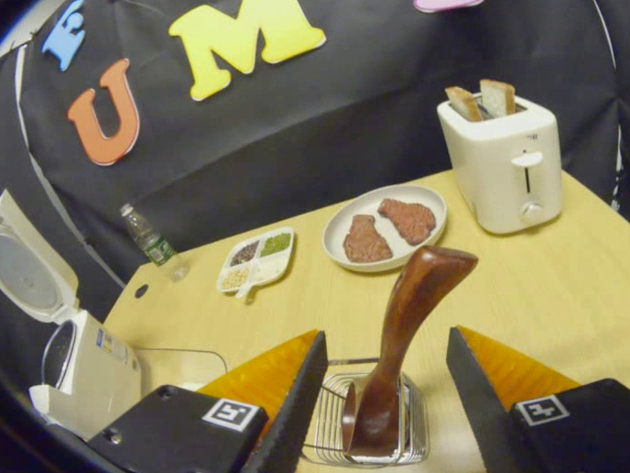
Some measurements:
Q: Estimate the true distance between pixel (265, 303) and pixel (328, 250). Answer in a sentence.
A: They're about 0.138 m apart.
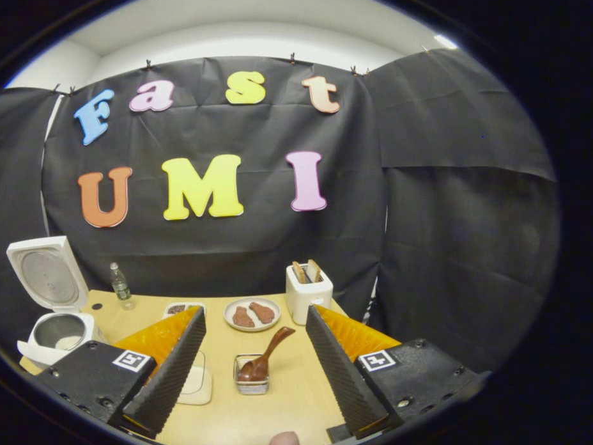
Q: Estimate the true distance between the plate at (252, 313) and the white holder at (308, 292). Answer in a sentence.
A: They're about 0.238 m apart.
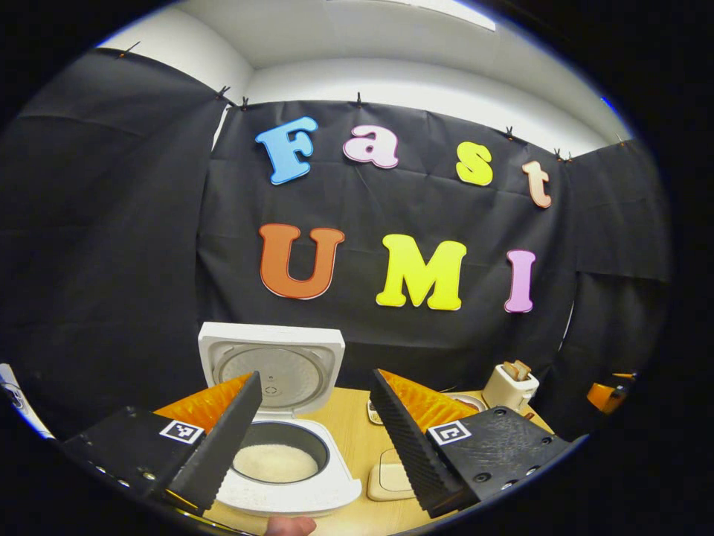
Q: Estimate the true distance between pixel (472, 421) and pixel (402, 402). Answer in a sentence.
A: They're about 0.042 m apart.
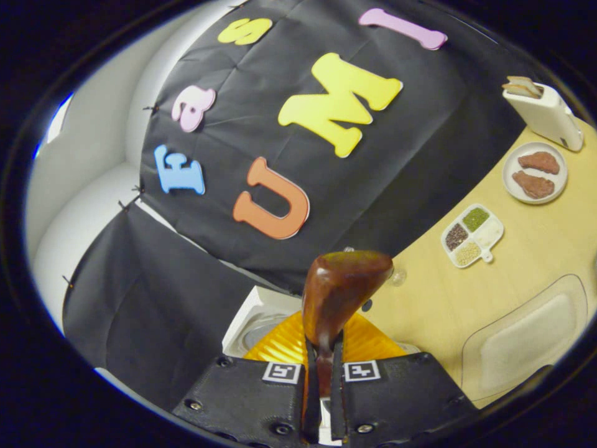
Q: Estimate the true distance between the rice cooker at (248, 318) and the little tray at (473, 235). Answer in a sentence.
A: They're about 0.531 m apart.
